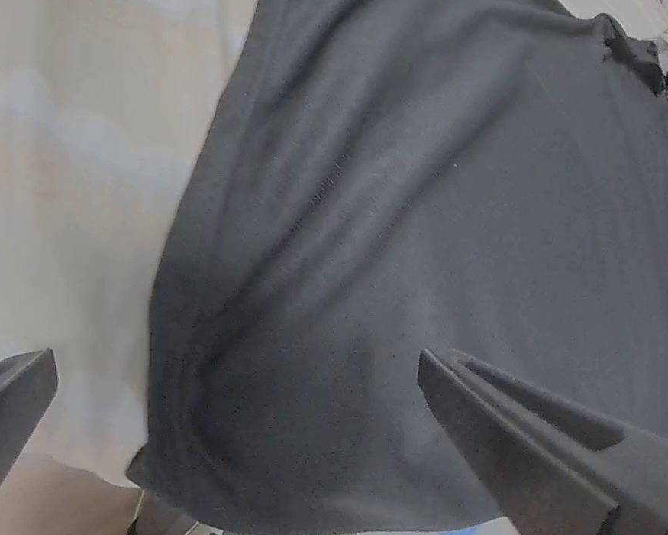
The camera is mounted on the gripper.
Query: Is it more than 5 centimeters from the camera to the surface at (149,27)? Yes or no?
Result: Yes.
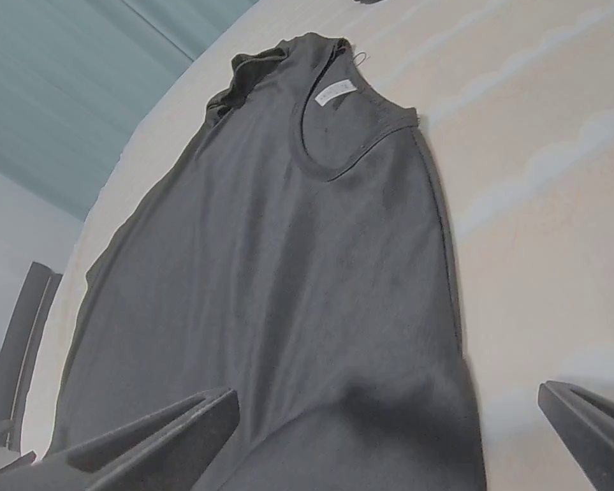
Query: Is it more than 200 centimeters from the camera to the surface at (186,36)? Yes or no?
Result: No.
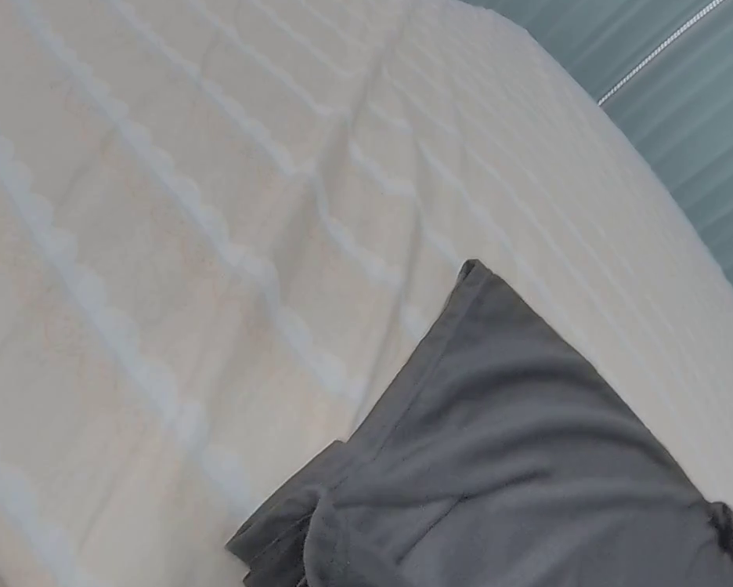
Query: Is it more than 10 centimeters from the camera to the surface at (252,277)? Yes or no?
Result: Yes.
